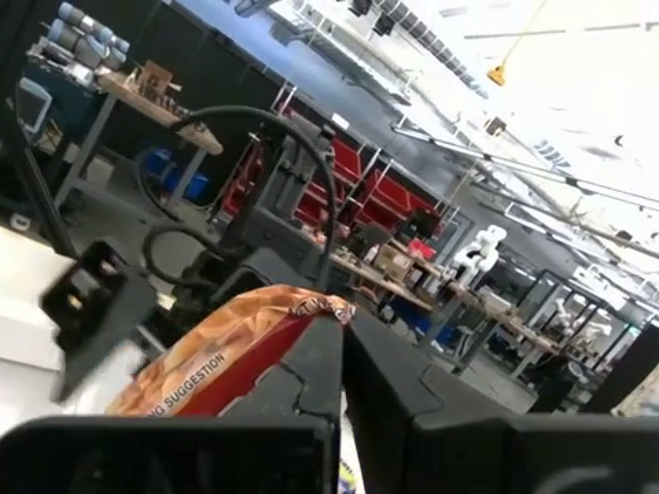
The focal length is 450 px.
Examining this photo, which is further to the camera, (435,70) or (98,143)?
(435,70)

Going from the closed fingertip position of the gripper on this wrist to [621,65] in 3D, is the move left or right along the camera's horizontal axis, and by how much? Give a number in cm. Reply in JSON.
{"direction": "right", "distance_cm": 221.1}

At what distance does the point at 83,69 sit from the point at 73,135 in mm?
364

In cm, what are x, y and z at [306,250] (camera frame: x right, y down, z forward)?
(-1.8, 0.3, 33.0)

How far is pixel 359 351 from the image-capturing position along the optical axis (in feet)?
0.27

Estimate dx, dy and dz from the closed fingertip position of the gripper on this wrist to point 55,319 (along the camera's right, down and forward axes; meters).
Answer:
(-0.159, 0.022, 0.132)

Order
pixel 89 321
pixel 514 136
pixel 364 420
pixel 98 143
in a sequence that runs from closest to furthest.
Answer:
1. pixel 364 420
2. pixel 89 321
3. pixel 98 143
4. pixel 514 136

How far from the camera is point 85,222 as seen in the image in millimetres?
2865

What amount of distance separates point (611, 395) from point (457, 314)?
1.81m

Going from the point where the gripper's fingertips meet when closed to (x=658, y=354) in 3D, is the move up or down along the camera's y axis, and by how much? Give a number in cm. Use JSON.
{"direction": "down", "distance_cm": 96.4}

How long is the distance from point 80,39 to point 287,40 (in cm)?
276.0

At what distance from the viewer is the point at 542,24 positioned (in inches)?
145.31

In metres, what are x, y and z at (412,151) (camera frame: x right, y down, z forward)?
(0.934, -1.088, 5.162)

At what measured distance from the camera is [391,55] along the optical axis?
4.55 metres

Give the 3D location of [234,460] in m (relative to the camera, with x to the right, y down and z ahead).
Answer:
(-0.008, 0.017, 0.035)

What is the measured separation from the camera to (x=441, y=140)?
16.859ft

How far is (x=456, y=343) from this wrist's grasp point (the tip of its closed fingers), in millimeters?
4188

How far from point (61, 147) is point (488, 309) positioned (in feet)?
11.00

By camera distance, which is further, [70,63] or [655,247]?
[655,247]

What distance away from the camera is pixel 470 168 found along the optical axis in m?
5.25

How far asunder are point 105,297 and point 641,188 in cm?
522.3

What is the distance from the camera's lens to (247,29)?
4405 millimetres

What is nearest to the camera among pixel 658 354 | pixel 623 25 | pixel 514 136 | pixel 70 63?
pixel 70 63

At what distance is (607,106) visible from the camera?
13.061 feet

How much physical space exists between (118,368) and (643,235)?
19.108ft

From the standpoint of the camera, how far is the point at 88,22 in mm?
2176

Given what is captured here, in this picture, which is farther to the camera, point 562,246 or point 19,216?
point 562,246
